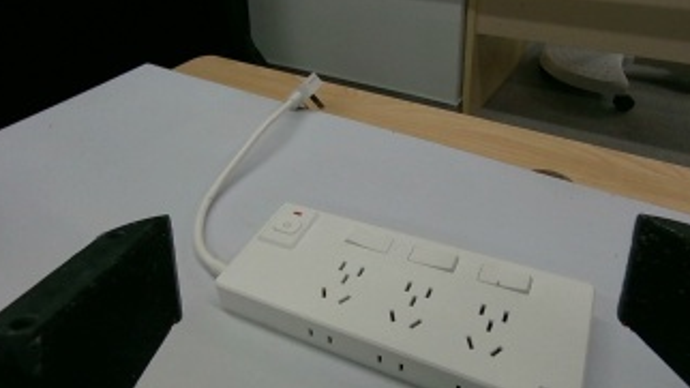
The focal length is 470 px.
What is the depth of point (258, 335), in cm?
28.6
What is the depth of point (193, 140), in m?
0.476
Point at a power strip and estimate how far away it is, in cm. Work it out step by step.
Position in the image: (468, 322)
Edge pixels: (252, 242), (583, 366)
Size in the image = √((583 - 252)² + (366 - 242)²) = 353 px
Real size ≈ 20.8 cm
Distance = focal length × real size / size in the image = 470 × 20.8 / 353 = 27.7 cm
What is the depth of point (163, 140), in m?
0.481
